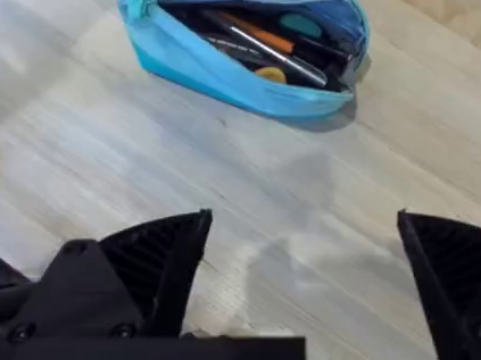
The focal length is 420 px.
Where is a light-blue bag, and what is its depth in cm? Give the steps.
Position in the image: (175, 53)
Opposite edges: (136, 50), (365, 54)
Span in the image = √((365 - 136)² + (54 - 50)²) = 229 px
Actual span ≈ 22.1 cm
Distance from the camera = focal length · actual span / span in the image = 420 · 22.1 / 229 = 40.5 cm
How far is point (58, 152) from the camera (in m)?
0.428
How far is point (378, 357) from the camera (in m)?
0.398
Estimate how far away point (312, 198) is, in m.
0.416
